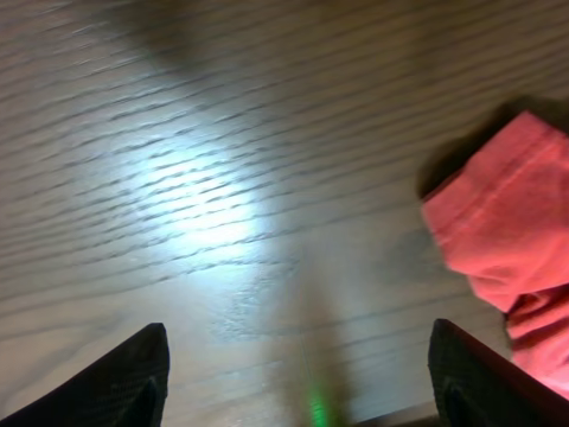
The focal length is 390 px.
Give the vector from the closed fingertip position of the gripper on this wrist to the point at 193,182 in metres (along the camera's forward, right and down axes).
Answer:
(0.056, -0.038, -0.047)

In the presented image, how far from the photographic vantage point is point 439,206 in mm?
160

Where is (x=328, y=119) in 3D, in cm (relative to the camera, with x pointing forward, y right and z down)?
(14.4, 1.7, -3.5)

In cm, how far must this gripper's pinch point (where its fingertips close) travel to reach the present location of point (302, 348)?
12.9

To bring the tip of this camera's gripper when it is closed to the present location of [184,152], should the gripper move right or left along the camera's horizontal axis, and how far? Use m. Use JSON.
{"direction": "left", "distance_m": 0.040}

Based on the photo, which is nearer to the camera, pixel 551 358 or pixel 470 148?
pixel 470 148

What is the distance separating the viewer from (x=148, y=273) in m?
0.172

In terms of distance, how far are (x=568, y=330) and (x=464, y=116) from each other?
0.134 metres

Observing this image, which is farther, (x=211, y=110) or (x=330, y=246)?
(x=330, y=246)

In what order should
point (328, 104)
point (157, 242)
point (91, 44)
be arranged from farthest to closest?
point (157, 242)
point (328, 104)
point (91, 44)

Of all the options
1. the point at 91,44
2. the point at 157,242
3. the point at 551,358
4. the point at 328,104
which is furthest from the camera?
the point at 551,358

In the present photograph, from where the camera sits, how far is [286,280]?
7.33 inches

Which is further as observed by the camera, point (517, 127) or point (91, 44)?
point (517, 127)

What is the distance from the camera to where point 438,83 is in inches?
5.59

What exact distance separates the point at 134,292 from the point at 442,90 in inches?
6.15

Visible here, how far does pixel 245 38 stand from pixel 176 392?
19.3cm

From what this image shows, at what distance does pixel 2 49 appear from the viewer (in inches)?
4.63

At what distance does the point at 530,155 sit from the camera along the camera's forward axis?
15.4cm

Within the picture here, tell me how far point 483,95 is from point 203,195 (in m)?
0.117

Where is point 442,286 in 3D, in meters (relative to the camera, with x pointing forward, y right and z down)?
(0.205, 0.086, 0.039)

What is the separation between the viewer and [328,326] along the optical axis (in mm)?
210

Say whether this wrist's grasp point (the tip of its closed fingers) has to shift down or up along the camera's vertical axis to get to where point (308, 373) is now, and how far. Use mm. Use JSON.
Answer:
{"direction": "down", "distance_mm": 61}

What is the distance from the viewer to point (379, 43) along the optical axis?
131mm

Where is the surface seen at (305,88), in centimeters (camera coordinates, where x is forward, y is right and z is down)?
(13.7, 0.8, -4.5)

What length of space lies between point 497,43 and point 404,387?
0.214 m

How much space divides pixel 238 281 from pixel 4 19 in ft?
0.418

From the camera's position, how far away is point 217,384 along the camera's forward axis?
0.224 meters
